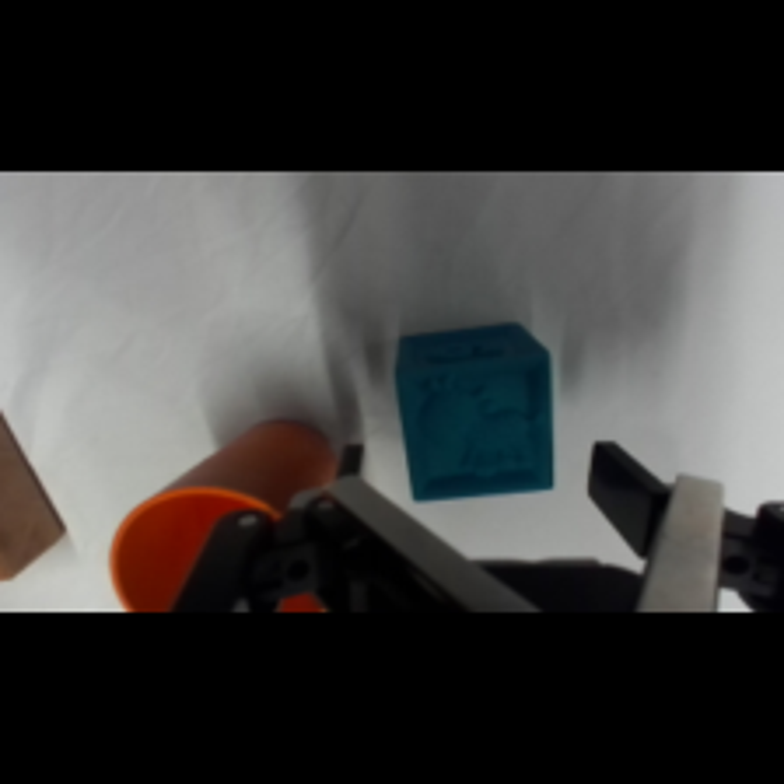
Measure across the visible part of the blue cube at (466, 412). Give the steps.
Actual size ≈ 5.2 cm
Edge pixels: (403, 419), (550, 405)
Apparent size = √((550 - 403)² + (419 - 405)²) = 148 px
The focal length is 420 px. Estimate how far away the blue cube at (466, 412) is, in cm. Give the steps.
Depth = focal length × actual size / apparent size = 420 × 5.2 / 148 = 14.8 cm
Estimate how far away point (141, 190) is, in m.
0.180
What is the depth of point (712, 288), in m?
0.178
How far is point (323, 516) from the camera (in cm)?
10.5
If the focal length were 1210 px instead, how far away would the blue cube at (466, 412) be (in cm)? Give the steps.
Depth = focal length × actual size / apparent size = 1210 × 5.2 / 148 = 42.5 cm
